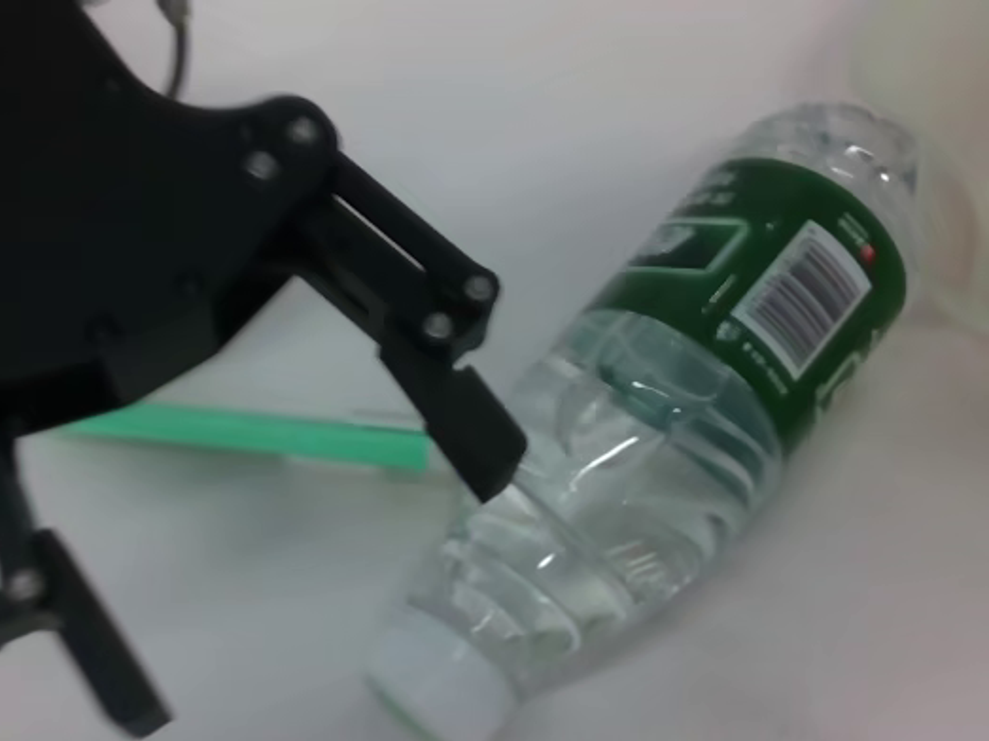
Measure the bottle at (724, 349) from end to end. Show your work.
Physical span ~ 17.4 cm
Edges: (399, 715), (911, 140)
Span in the image = sqrt((911 - 399)**2 + (715 - 140)**2) = 770 px
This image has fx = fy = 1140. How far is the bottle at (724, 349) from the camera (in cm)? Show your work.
Depth = focal length * physical span / span in the image = 1140 * 17.4 / 770 = 25.8 cm
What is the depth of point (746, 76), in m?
0.361
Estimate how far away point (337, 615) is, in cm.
28.8
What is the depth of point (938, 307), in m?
0.310
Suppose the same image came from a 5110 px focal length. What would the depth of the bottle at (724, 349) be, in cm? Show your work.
Depth = focal length * physical span / span in the image = 5110 * 17.4 / 770 = 115.5 cm
